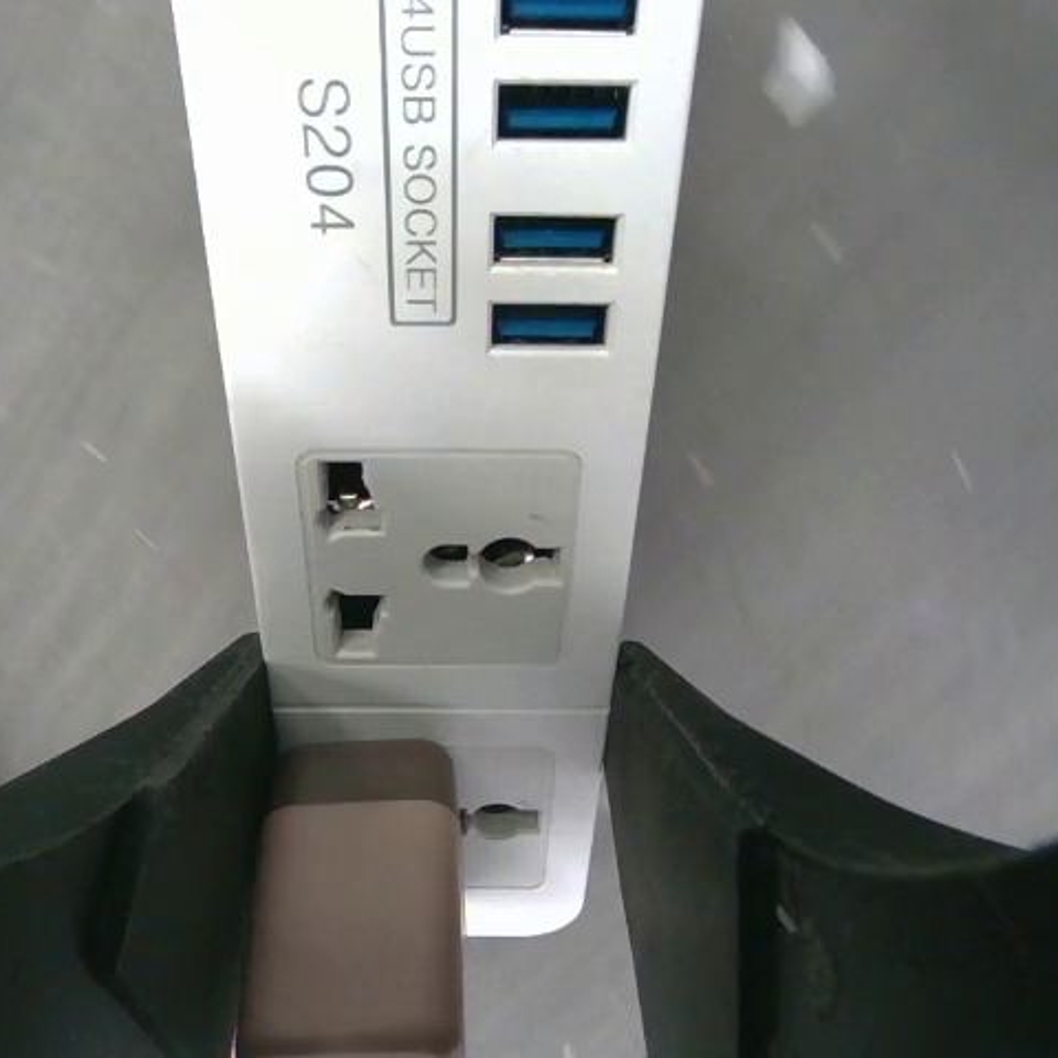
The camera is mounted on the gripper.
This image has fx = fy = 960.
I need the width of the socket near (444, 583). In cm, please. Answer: 3cm
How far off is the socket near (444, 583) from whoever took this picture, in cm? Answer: 12cm
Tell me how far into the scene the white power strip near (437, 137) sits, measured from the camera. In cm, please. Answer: 9cm
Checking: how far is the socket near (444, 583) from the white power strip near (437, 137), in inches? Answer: 2in
